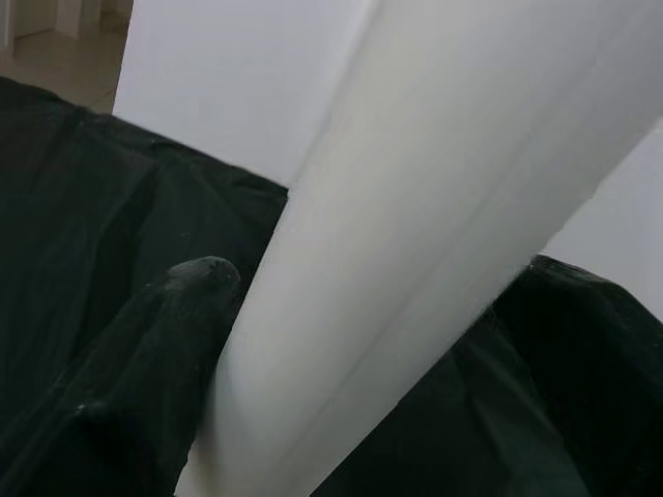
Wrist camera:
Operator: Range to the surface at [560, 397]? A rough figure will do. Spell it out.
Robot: Seventy-three millimetres
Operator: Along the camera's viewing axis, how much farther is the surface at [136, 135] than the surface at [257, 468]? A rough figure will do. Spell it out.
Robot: Four hundred thirty-three millimetres
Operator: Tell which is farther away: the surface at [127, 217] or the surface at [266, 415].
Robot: The surface at [127, 217]
